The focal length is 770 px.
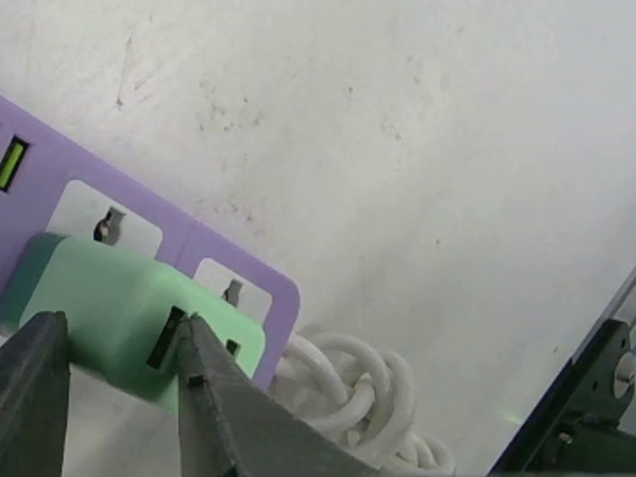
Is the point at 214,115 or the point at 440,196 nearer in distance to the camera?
the point at 214,115

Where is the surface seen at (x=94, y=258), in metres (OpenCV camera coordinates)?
(-0.045, 0.004, 0.149)

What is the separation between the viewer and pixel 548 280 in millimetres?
452

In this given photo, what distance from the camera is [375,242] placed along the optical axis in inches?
12.82

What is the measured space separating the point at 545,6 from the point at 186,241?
0.265 m

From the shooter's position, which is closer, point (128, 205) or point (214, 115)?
point (128, 205)

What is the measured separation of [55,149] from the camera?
0.554ft

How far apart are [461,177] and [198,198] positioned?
0.158 metres

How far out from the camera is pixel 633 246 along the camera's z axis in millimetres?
537

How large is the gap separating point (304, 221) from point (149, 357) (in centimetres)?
14.7

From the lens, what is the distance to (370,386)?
0.280 meters

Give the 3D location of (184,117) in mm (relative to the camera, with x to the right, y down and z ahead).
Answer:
(-42, -38, 237)

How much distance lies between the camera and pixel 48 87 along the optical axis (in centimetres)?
19.8

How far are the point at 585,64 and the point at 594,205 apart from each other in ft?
0.277

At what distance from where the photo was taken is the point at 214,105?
246mm

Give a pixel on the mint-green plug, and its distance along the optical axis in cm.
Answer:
(99, 304), 14.5 cm

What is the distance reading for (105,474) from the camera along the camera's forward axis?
0.235 m

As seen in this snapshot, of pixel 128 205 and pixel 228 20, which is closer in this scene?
pixel 128 205
